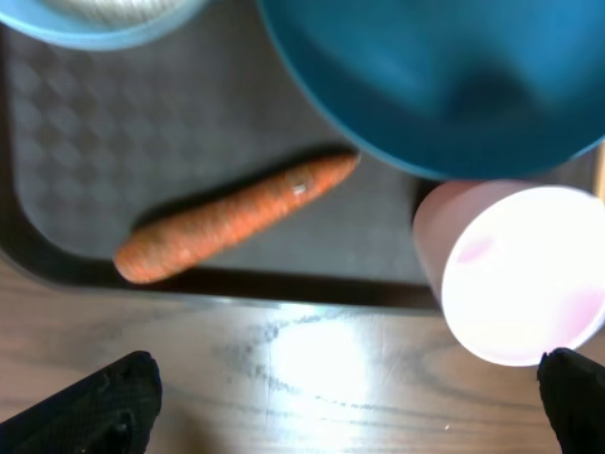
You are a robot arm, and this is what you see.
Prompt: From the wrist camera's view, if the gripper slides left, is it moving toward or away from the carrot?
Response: toward

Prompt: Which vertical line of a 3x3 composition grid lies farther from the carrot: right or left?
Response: right

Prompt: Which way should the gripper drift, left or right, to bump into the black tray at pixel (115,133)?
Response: left

